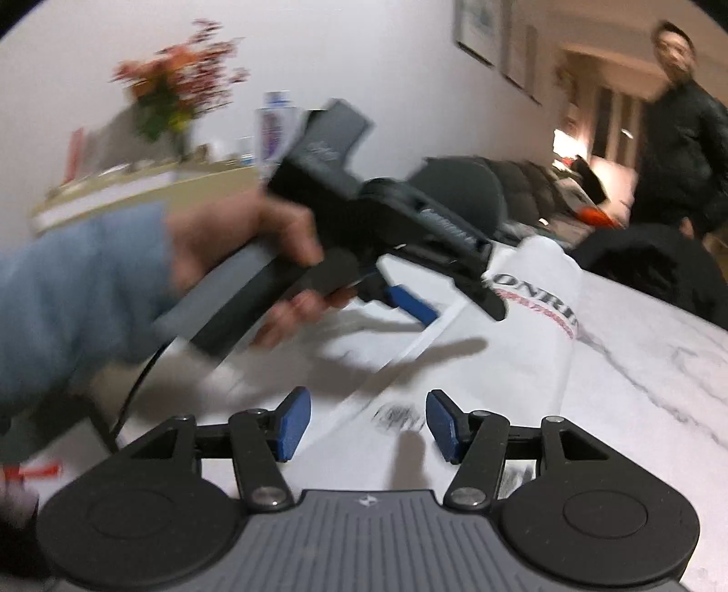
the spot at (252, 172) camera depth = 41.0 cm.
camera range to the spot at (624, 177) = 325.4 cm.
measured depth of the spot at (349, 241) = 21.1 cm.
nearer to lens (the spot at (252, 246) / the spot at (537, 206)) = The spot at (252, 246).
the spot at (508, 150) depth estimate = 218.6 cm.
